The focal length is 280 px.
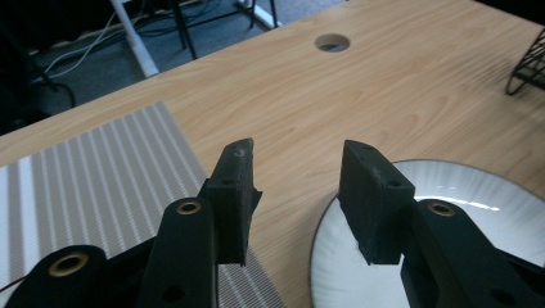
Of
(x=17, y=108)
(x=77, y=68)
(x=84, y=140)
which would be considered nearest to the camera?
(x=84, y=140)

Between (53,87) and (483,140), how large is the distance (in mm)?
1578

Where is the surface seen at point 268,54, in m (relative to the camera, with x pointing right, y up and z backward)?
(-0.006, 0.140, -0.389)

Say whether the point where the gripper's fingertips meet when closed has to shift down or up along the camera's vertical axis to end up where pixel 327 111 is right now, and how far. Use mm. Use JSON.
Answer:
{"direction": "up", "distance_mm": 56}

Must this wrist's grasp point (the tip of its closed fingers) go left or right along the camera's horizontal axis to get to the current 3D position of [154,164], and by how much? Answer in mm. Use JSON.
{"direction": "left", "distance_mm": 129}

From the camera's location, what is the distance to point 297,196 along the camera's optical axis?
0.248m

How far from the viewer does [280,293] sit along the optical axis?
0.201 meters

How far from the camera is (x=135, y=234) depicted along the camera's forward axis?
237 mm

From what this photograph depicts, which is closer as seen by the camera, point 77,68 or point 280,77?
point 280,77

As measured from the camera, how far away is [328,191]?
0.249m

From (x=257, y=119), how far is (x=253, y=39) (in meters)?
0.171

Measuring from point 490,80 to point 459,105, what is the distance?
6.4 cm

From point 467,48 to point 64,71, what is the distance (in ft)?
6.094

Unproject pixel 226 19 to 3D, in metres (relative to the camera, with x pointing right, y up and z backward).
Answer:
(-0.284, 0.838, -1.726)

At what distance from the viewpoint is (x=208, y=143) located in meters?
0.295

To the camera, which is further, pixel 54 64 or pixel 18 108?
pixel 54 64

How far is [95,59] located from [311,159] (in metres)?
1.768

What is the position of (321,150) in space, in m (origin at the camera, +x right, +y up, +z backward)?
(0.049, 0.004, -0.278)

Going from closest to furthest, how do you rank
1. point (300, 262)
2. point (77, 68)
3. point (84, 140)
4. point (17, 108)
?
point (300, 262), point (84, 140), point (17, 108), point (77, 68)

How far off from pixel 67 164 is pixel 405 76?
39.5 centimetres

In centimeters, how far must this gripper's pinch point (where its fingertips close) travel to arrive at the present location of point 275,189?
14.3

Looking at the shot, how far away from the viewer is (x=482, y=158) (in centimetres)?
25.9

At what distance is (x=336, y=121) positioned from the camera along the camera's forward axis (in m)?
0.302

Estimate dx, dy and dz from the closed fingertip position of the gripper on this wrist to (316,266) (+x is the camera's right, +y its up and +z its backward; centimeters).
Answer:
(1.8, -6.3, -6.2)

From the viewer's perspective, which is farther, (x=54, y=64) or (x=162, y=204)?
(x=54, y=64)

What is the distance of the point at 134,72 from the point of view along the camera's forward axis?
1.474 meters

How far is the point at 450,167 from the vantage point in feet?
0.691
